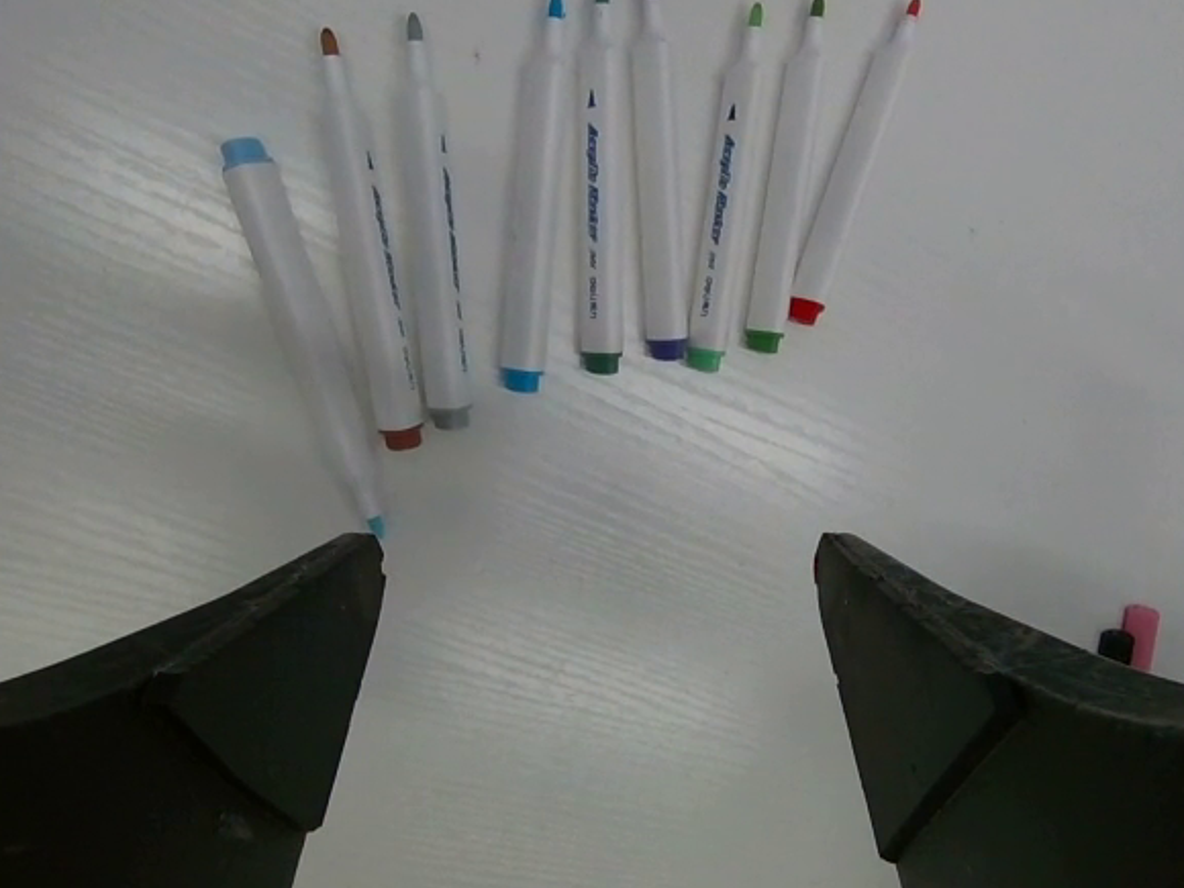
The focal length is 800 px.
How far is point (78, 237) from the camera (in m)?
0.20
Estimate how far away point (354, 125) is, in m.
0.21
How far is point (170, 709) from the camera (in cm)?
8.3
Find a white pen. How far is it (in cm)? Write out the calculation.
Location: (819, 264)
Edges: (799, 322), (902, 16)
Apparent span = √((902 − 799)² + (322 − 16)²) = 323 px
Physical span ≈ 10.7 cm
Depth = focal length × physical span / apparent span = 800 × 10.7 / 323 = 26.5 cm
